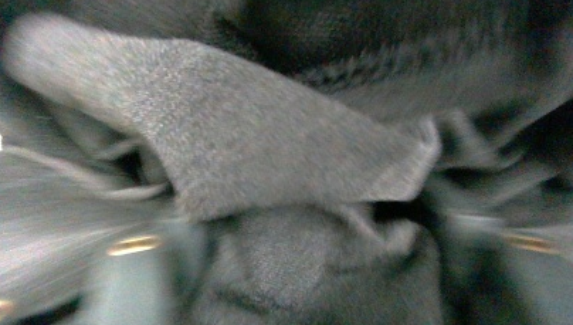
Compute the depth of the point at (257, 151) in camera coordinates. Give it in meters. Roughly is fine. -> Close to 0.08 meters.
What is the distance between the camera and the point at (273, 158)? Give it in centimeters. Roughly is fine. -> Roughly 8 centimeters from the viewpoint.
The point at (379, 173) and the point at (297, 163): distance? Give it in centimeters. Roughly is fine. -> It comes to 2 centimeters.
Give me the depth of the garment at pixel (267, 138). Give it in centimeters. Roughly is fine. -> 8 centimeters, roughly.
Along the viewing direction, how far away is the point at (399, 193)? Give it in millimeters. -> Depth: 79 millimeters.
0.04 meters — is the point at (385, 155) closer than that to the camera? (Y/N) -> N
